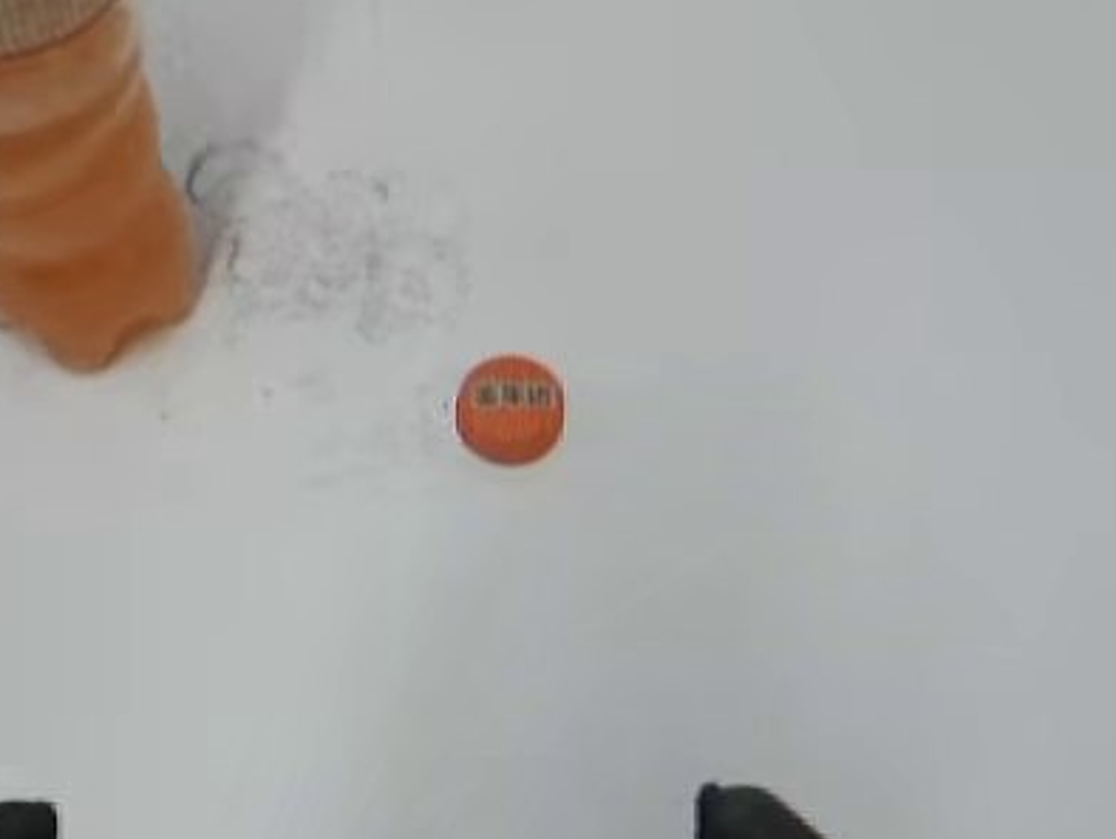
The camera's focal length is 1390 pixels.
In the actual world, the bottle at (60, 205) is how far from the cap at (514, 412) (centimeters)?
about 12.3 cm

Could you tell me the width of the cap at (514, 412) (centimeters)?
about 2.9 cm

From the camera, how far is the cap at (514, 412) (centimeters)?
about 36.4 cm

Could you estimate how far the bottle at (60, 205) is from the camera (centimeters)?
about 32.4 cm

